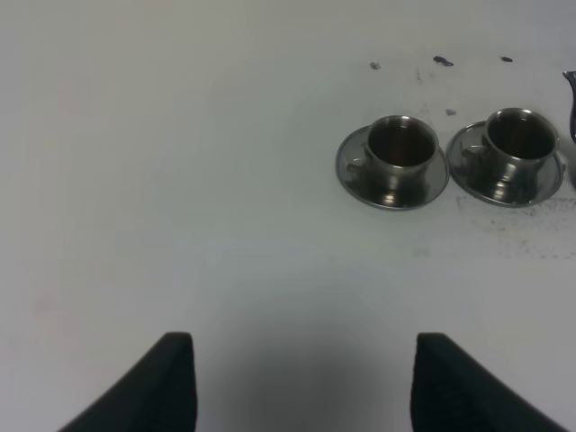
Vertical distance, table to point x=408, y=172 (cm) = 3.2
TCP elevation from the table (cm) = 23.6
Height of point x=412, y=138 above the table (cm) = 2.9
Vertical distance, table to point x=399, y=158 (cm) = 1.8
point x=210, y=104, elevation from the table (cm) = 0.0
